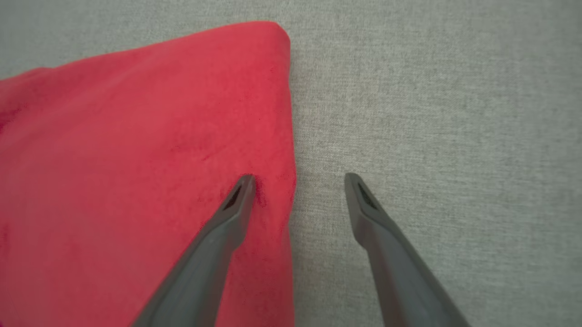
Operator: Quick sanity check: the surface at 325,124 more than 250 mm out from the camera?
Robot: nope
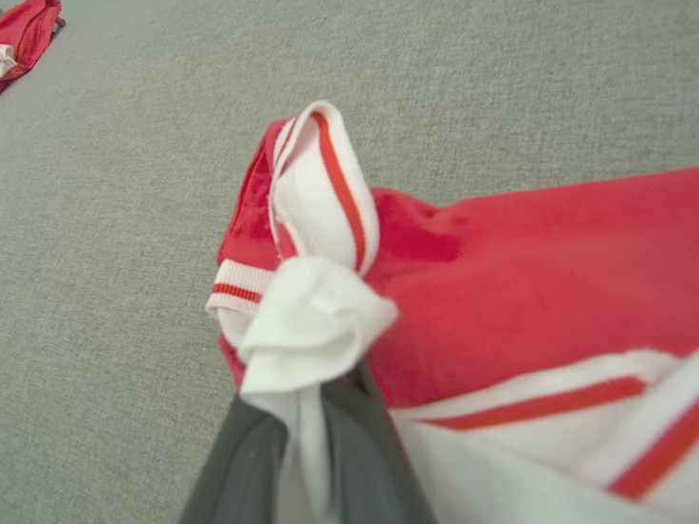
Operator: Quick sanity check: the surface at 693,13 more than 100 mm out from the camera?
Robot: yep
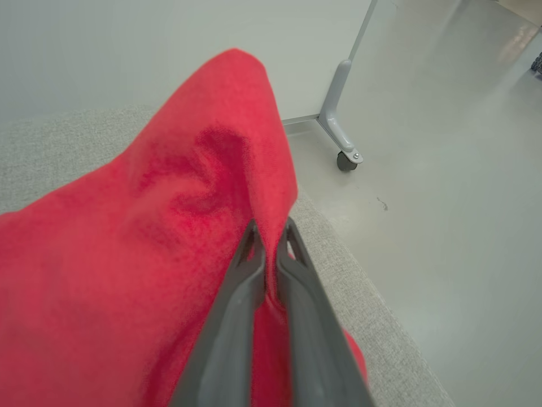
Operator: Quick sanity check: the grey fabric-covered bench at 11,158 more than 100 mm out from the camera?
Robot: yep
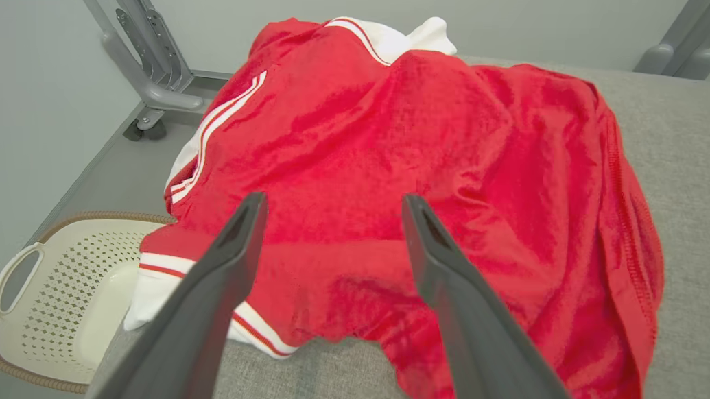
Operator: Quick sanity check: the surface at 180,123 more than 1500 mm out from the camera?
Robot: nope
